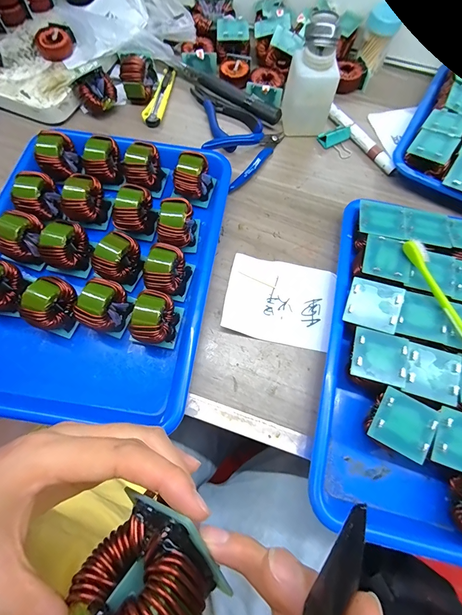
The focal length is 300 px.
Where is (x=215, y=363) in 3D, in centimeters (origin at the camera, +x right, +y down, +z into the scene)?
(-1.6, 5.7, 30.9)

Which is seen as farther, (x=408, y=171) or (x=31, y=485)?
(x=408, y=171)

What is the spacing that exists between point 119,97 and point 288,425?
488 mm

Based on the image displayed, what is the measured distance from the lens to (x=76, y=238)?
1.044 feet

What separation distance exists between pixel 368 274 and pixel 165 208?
221 mm

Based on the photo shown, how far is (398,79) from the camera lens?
48.5 cm

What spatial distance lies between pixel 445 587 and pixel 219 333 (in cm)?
41.1

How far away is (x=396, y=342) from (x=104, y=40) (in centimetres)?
51.4

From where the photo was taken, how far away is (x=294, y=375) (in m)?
0.307

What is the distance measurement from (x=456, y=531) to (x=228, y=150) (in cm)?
47.0

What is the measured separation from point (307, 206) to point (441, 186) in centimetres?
16.2

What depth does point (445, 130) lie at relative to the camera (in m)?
0.366

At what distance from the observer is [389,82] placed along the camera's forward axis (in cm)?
48.9

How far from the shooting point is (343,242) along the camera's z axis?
1.095 feet

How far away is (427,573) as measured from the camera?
36.8 centimetres

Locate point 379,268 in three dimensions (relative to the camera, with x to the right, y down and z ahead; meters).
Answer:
(0.147, -0.038, 0.299)

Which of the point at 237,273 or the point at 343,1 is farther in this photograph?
the point at 343,1

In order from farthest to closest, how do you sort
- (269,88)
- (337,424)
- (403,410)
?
(269,88) → (337,424) → (403,410)

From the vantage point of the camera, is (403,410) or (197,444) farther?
(197,444)

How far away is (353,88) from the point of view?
460 millimetres

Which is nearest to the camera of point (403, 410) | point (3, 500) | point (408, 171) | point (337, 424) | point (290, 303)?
point (3, 500)

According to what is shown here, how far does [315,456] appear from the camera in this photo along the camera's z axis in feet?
0.838

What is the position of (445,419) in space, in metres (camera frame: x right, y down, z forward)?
(0.176, 0.092, 0.249)
